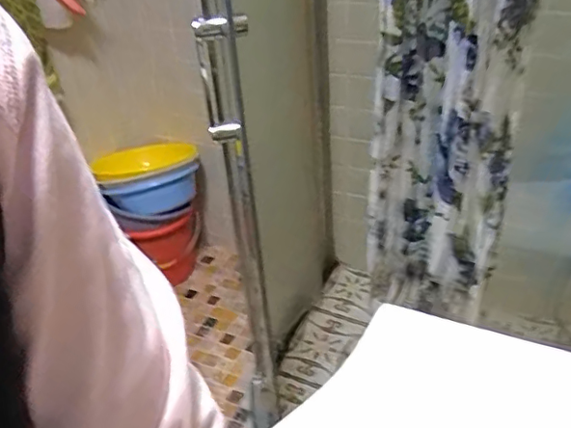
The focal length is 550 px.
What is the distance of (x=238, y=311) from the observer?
2081mm

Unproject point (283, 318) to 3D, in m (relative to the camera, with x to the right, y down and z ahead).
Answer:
(-0.007, 0.408, 2.125)

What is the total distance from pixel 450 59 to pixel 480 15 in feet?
0.154

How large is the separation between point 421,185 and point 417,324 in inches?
6.43

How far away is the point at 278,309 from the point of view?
2.137 meters

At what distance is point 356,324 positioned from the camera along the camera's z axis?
197.8 cm

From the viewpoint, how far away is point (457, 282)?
670mm

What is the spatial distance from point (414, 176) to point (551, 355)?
0.244m

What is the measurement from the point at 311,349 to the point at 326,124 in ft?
2.533

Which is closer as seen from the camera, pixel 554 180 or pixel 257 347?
pixel 554 180

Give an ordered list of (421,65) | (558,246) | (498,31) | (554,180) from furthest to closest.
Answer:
(558,246) > (554,180) > (421,65) > (498,31)

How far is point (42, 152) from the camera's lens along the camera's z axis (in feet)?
0.681

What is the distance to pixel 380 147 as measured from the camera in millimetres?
617

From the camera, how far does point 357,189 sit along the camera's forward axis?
2.084 metres

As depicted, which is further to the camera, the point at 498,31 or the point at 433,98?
the point at 433,98

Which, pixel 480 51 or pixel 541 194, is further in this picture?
pixel 541 194

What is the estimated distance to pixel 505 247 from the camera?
2.560 feet

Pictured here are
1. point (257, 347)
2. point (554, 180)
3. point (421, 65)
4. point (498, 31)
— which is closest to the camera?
point (498, 31)

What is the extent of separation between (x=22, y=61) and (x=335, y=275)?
2.015m

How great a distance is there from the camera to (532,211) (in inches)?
27.73

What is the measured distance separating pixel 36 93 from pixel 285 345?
1701mm

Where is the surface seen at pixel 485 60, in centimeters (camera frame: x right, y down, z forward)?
(18.9, -14.4, 52.1)

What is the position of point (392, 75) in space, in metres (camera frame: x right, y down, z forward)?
(0.110, -0.141, 0.568)
